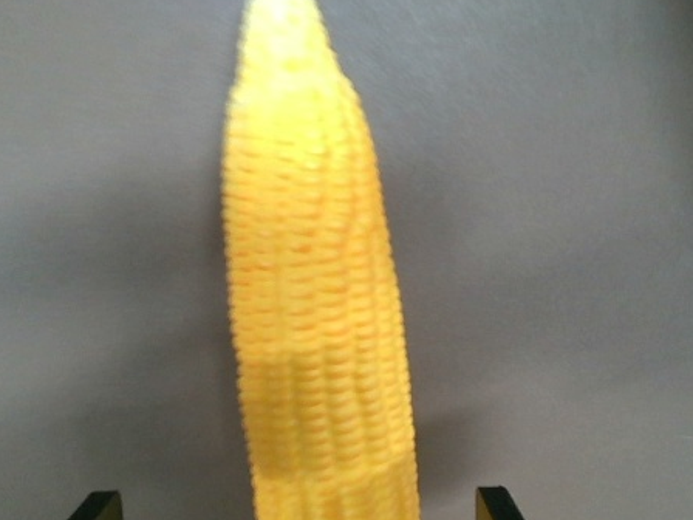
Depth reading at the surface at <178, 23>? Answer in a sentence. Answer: The camera sees the surface at <178, 23> at a depth of 17.1 cm.
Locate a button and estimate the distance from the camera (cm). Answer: I can't tell, because I don't see any button.
